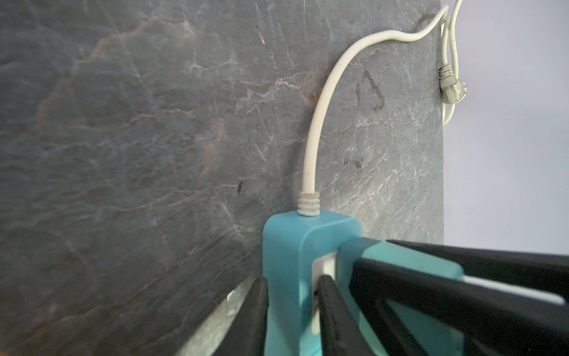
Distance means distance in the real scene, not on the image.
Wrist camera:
> How far off is the spot at pixel (283, 296) from the spot at pixel (512, 56)?
About 44.7 cm.
> How far off is the spot at pixel (523, 125) from the spot at pixel (263, 96)?
About 41.1 cm.
> How far off is the spot at pixel (311, 231) from the spot at pixel (436, 92)?
About 33.6 cm.
> Which is at less depth: the spot at pixel (283, 296) or the spot at pixel (418, 155)?
The spot at pixel (283, 296).
